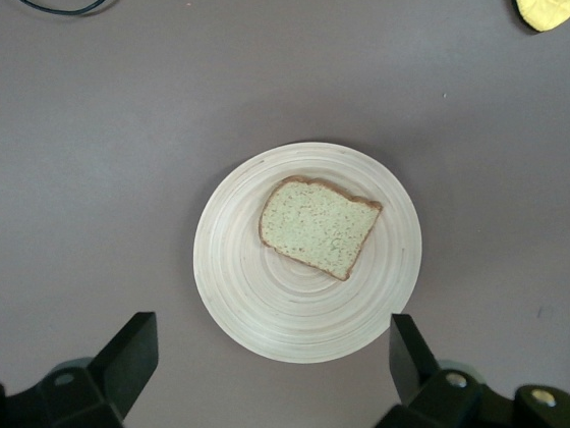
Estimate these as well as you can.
The distance from the fingertips to the plate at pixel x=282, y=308 is forty centimetres.
